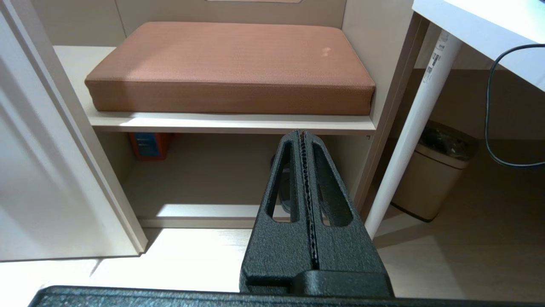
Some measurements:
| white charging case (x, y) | not visible |
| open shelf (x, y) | (213, 188) |
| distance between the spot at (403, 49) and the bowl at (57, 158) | not found |
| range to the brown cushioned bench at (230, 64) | 0.68 meters |
